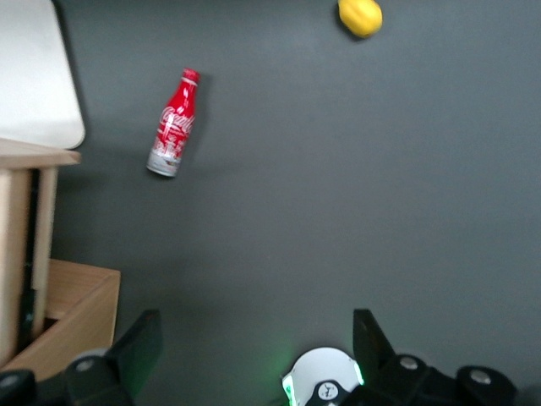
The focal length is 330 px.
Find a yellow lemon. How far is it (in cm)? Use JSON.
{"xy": [361, 16], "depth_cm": 55.8}
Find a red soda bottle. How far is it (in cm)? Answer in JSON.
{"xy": [177, 117], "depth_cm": 58.0}
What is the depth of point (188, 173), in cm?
64.3
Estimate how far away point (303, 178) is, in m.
0.660
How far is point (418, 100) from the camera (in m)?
0.638
